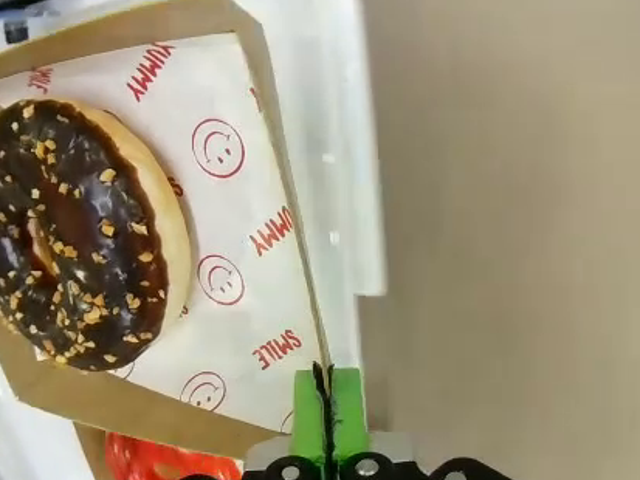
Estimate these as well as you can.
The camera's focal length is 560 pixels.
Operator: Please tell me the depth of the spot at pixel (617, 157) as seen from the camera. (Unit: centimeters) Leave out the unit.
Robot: 26.7
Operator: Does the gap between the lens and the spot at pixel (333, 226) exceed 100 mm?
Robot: yes
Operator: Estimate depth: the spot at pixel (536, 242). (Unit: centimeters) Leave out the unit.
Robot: 28.9
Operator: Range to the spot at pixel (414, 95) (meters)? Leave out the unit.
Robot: 0.266
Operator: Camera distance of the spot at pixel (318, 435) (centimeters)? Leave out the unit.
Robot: 12.7
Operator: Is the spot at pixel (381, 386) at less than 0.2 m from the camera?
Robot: no
